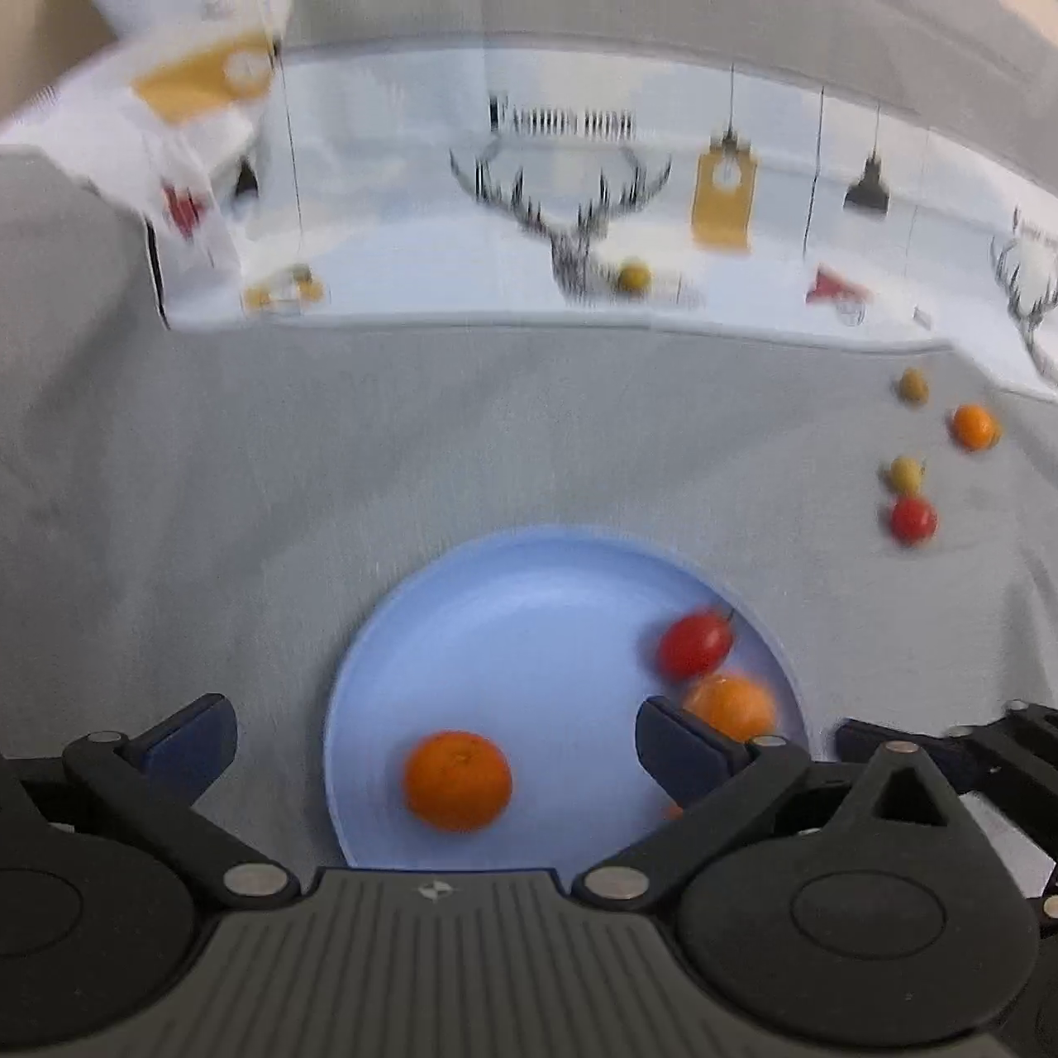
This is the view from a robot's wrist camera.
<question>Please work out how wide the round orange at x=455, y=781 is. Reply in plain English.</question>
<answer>Looks like 1.5 in.</answer>
